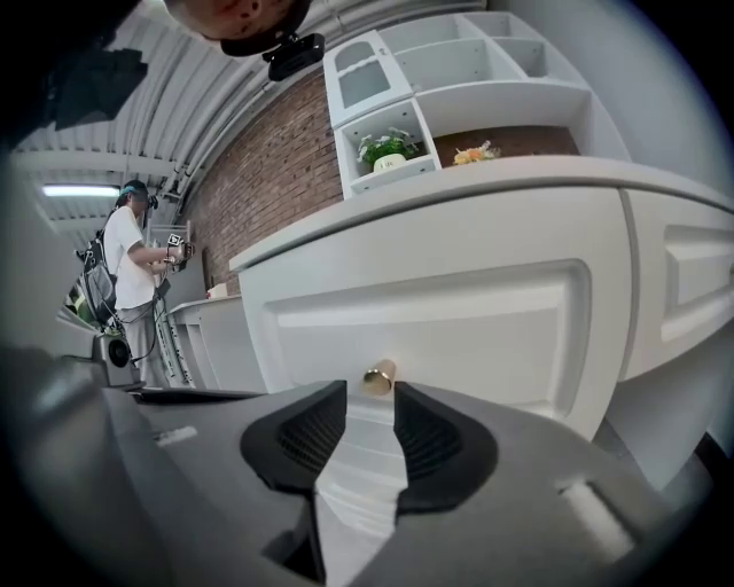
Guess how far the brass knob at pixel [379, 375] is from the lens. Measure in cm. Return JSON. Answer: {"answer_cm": 11.8}
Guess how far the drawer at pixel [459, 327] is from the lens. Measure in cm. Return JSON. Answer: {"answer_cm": 9.9}
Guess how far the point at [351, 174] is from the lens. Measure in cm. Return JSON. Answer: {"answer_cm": 49.9}
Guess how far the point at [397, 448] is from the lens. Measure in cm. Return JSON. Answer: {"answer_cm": 13.6}
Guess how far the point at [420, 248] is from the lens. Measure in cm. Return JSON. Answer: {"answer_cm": 10.1}
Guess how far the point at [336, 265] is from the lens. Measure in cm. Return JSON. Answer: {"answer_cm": 12.8}
